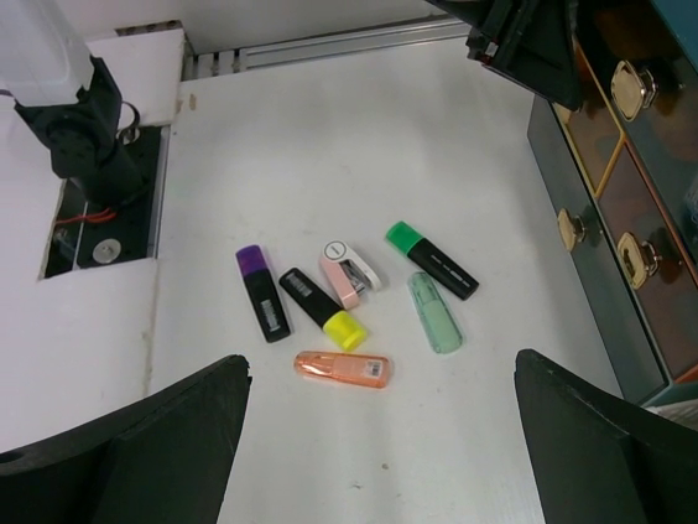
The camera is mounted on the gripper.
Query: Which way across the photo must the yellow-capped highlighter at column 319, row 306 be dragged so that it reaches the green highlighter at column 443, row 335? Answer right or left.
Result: right
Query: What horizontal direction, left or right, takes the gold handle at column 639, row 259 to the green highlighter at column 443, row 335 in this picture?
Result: left
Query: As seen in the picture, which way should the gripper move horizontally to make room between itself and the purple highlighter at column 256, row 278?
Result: right
